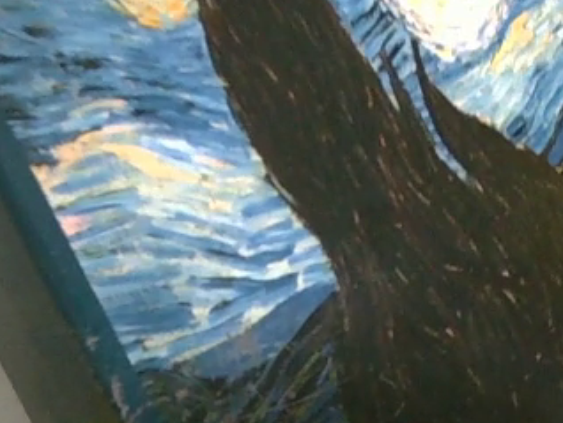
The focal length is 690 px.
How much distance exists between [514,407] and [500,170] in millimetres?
29

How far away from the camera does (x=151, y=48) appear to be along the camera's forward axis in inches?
2.70

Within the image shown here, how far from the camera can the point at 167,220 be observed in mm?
65

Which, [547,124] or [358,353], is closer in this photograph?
[358,353]

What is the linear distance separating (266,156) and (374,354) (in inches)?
0.92

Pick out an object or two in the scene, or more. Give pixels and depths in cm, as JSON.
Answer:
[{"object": "tin box", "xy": [354, 174], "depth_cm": 7.6}]

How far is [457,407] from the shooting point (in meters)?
0.073

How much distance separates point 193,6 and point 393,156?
0.027 metres

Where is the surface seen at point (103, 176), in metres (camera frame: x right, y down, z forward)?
(-0.016, -0.003, 0.063)

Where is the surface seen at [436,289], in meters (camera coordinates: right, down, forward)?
(0.018, 0.009, 0.076)

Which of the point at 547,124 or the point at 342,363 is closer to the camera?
the point at 342,363

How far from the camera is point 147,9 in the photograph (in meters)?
0.069

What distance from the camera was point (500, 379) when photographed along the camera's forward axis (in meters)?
0.077

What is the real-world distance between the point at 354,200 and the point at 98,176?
27 mm

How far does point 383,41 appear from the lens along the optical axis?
83 mm

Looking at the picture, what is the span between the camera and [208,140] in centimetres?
6.9

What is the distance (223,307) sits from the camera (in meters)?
0.065
